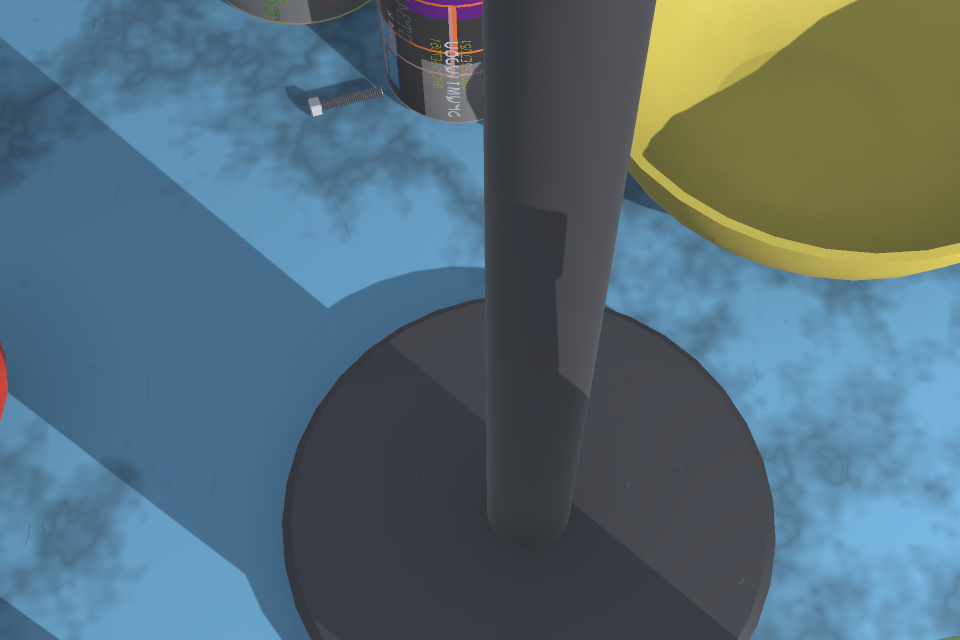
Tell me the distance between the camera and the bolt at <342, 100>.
It's about 0.457 m away.
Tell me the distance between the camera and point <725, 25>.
It's about 0.466 m away.
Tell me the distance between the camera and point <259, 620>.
It's about 0.381 m away.
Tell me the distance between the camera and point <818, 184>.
It's about 0.441 m away.
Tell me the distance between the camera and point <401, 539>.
It's about 0.377 m away.
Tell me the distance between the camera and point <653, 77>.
It's about 0.450 m away.
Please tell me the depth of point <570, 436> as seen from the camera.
Its depth is about 0.305 m.
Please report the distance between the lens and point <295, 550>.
Maybe 0.376 m.
